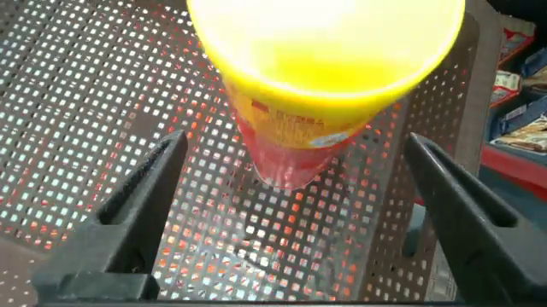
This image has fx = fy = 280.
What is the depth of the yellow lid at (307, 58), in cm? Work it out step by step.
True size ≈ 5.2 cm
Endpoints: (211, 58), (442, 58)
Size in the image = 442 − 211 = 231 px
Distance = focal length × true size / size in the image = 280 × 5.2 / 231 = 6.3 cm
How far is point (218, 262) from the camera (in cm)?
24.6
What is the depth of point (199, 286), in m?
0.24
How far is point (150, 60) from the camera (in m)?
0.29
